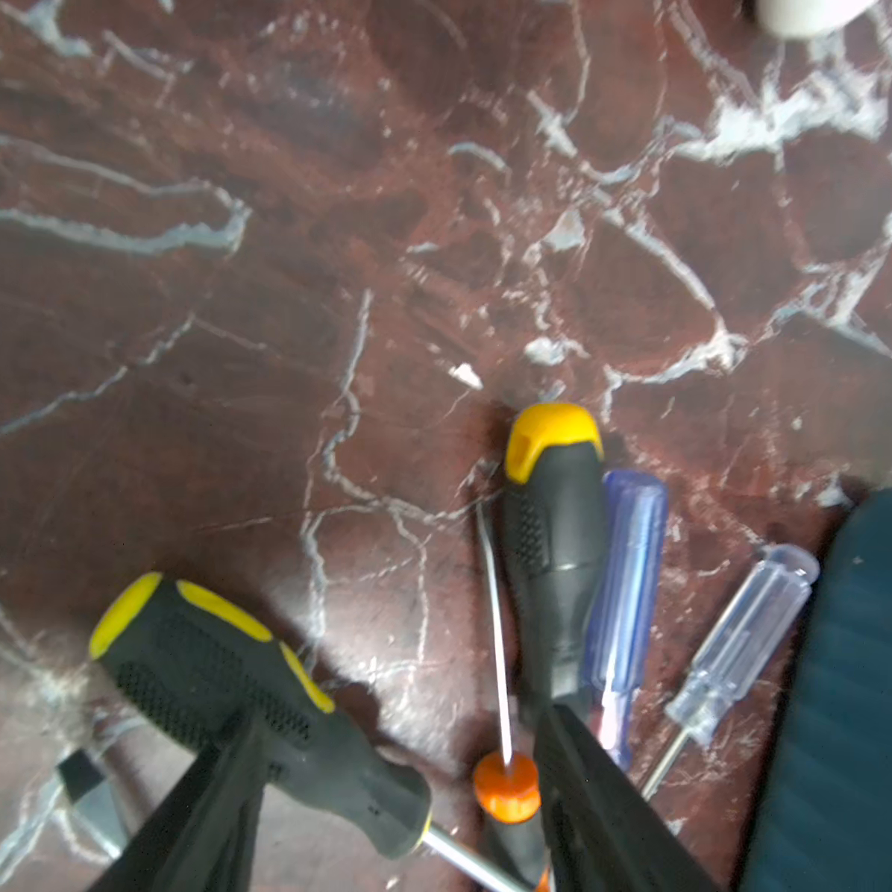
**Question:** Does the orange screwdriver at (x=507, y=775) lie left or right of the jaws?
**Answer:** Right.

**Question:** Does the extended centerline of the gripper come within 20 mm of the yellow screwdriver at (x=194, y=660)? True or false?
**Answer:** False.

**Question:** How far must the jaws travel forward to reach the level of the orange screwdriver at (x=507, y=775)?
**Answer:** 24 mm.

